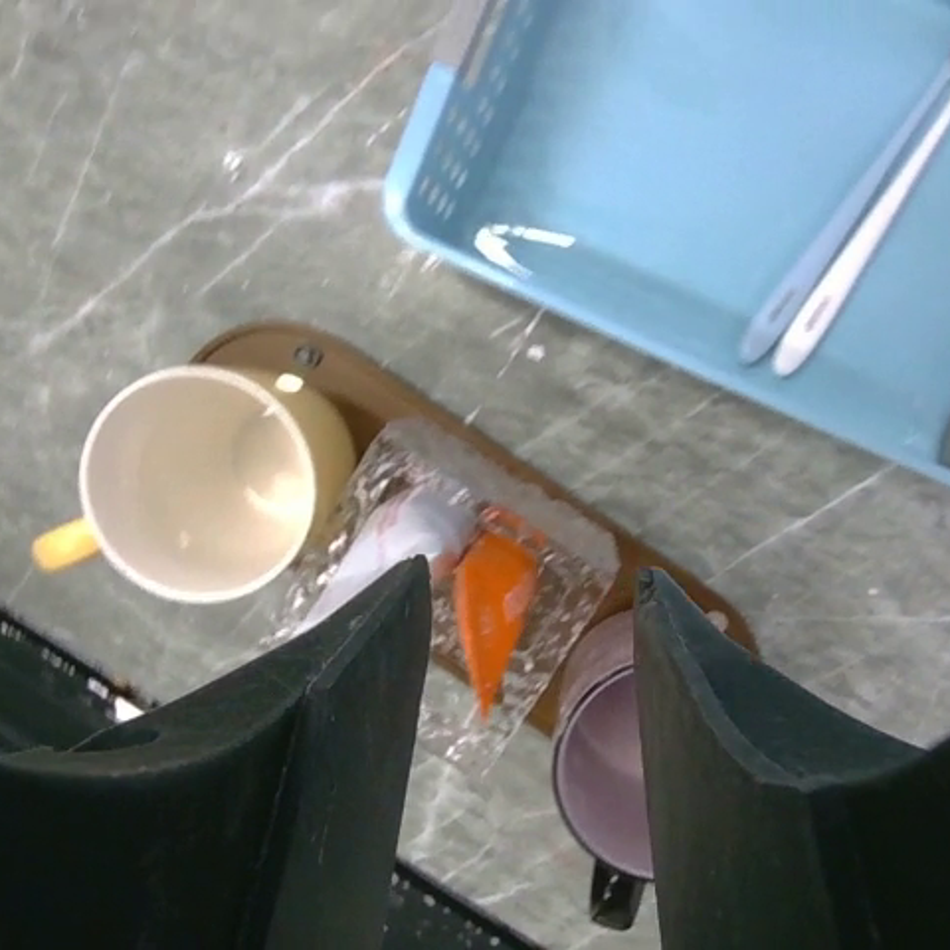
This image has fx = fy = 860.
To push the yellow mug at (x=220, y=456) aside, should the gripper travel along the left or right part of the frame? -> Left
If someone blew on the yellow mug at (x=220, y=456) from the side facing away from the middle of the photo, which way would it drift in the image, right or left? -> Right
Suppose someone pokes the light-blue basket at (x=646, y=137) so it slides left in the picture; does it go toward the centre or away from the centre of the frame? -> Toward the centre
